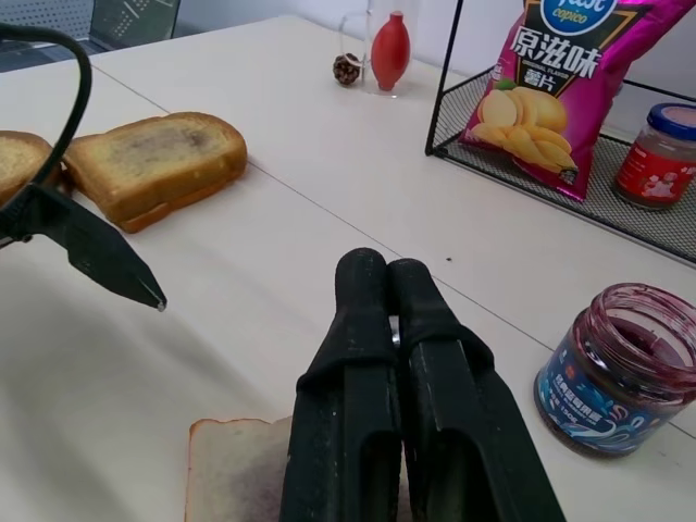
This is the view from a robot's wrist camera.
Prompt: Which lies at a shorter distance from the camera: pixel (447, 169) or pixel (352, 293)?
Response: pixel (352, 293)

Prompt: Compare the depth of the jar seen at (624, 365) and pixel (218, 193). Which is farther?
Response: pixel (218, 193)

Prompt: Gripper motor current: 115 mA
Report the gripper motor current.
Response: 115 mA

Prompt: Find the depth of pixel (684, 133). Measure in m. Just the number.
Response: 0.345

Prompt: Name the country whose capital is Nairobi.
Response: Kenya

Prompt: Between pixel (436, 299) and pixel (268, 173), which is nearer the lens?
Response: pixel (436, 299)

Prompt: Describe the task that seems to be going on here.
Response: A robot seems to be preparing bread with a dark spread.

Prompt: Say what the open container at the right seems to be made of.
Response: It seems to be made of clear glass.

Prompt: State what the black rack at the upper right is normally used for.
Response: It is normally used for holding and organizing items.

